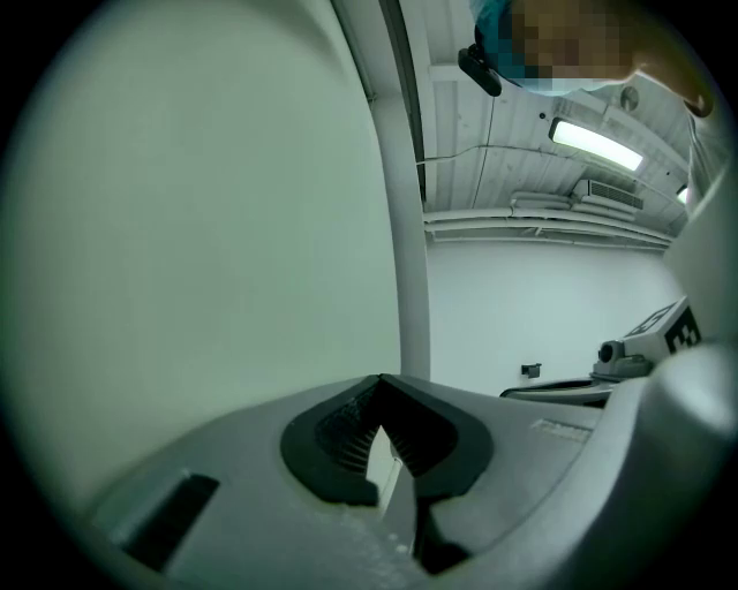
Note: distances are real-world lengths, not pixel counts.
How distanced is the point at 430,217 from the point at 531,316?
140.1 cm

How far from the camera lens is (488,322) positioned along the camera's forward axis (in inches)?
58.31

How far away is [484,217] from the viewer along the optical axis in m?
1.409

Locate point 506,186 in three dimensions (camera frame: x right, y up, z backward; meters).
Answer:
(1.382, 1.111, -1.347)

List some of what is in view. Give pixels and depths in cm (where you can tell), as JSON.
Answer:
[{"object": "pale roller blind", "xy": [206, 229]}, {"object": "lit ceiling light", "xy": [596, 142]}, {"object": "white wall", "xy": [506, 299], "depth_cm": 148.7}]

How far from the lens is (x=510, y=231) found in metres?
1.565

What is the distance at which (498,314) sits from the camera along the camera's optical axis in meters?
1.475

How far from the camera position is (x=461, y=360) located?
1450mm

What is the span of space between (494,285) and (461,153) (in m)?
1.270

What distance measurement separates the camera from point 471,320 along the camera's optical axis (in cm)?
152.9

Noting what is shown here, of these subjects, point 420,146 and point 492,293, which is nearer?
point 420,146

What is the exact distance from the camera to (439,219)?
1.460 metres

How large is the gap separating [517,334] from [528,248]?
3.287 feet

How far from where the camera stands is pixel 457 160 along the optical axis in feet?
4.049

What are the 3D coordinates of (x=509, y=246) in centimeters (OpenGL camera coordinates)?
(153.1, 53.8, -161.3)

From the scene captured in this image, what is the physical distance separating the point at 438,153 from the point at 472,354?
1.825m

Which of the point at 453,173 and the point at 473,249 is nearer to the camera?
the point at 453,173
